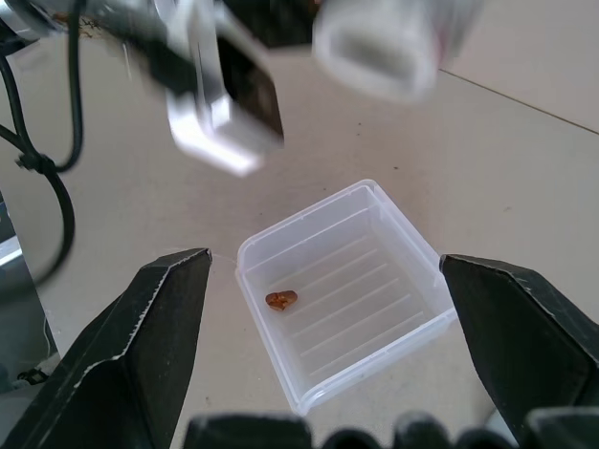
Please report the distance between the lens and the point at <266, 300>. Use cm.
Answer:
I'd say 25.1 cm.
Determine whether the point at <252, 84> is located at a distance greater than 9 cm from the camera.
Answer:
Yes.
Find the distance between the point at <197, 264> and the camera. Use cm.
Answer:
Estimated at 9.2 cm.
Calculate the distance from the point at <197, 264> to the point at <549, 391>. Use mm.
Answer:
About 76 mm, straight-line.
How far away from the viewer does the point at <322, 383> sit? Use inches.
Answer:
Looks like 8.2 in.
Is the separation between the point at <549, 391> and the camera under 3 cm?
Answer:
No.
